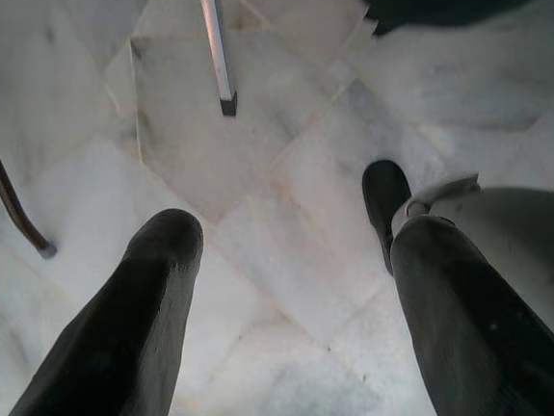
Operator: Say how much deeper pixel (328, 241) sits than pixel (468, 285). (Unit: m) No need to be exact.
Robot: 0.55 meters
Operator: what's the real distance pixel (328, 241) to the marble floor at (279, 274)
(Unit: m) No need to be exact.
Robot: 0.10 meters
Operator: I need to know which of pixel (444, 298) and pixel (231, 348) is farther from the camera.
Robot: Pixel (231, 348)
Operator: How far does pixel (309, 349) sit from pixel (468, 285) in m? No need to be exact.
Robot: 0.60 meters
